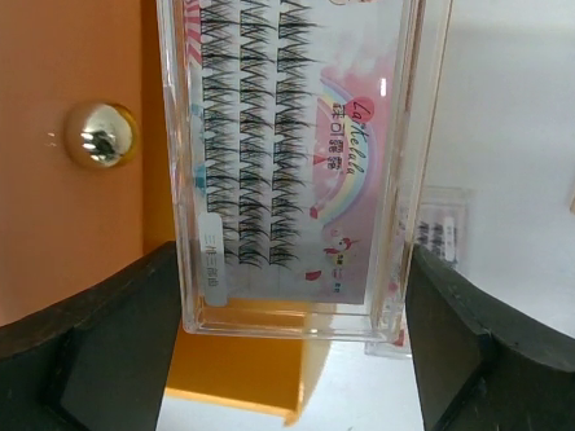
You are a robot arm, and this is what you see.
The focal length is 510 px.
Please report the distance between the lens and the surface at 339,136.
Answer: 11.8 centimeters
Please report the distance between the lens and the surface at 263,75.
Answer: 11.1 centimeters
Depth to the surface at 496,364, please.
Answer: 7.5 centimeters
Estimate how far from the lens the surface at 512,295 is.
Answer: 34.6 centimeters
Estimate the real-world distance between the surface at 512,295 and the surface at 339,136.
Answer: 27.9 centimeters
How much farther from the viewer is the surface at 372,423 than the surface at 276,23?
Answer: 28.1 centimeters
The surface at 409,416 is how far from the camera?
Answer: 37.8 centimeters
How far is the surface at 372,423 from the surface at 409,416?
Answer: 2.9 centimeters
